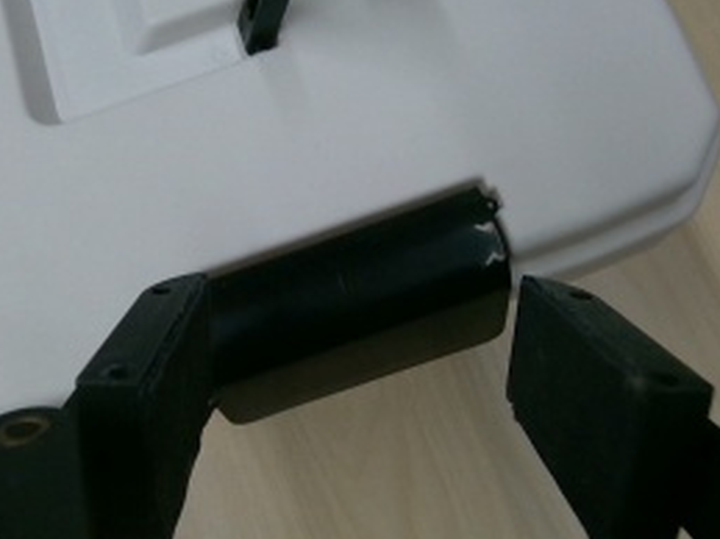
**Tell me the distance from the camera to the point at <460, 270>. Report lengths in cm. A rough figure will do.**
~12 cm

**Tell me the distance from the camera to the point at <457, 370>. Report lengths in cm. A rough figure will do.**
~26 cm

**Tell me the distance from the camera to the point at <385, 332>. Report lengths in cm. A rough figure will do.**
~13 cm

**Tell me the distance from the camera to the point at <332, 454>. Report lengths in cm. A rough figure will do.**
~25 cm

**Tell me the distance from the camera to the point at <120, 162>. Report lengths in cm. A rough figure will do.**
~13 cm

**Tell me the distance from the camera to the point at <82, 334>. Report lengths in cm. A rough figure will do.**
~12 cm

